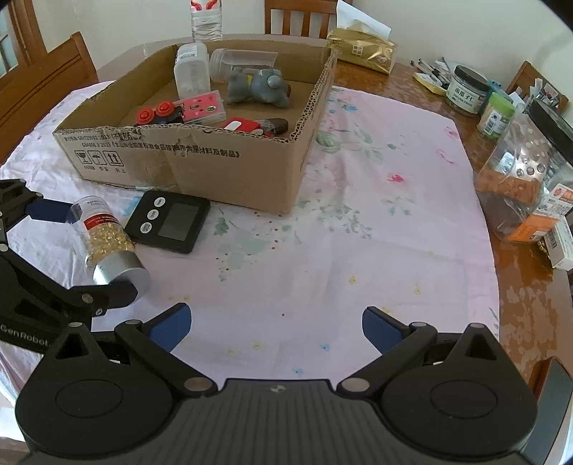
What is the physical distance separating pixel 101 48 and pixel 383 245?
6.223 feet

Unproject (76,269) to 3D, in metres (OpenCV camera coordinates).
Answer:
(-0.179, 0.022, 0.188)

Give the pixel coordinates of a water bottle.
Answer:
(206, 18)

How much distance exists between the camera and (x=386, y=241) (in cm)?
20.7

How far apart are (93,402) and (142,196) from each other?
225mm

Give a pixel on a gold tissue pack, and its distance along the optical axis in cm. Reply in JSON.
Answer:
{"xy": [362, 49], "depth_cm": 37.2}

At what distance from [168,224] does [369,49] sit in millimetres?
453

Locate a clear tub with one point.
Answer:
(526, 178)

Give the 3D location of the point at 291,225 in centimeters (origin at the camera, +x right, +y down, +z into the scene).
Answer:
(1.1, -1.6, 21.3)

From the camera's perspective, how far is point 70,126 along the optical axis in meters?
0.20

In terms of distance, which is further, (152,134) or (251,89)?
(251,89)

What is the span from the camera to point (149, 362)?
62 mm

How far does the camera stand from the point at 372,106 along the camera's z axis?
1.039 feet

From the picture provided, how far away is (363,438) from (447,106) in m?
0.51

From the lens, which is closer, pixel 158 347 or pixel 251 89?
pixel 158 347

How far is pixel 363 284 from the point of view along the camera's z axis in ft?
0.62

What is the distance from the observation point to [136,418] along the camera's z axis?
0.04 meters

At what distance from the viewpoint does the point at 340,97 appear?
0.32m

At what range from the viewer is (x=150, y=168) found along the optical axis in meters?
0.20

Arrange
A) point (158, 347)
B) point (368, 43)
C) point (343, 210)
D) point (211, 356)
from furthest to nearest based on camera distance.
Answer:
point (368, 43) → point (343, 210) → point (211, 356) → point (158, 347)
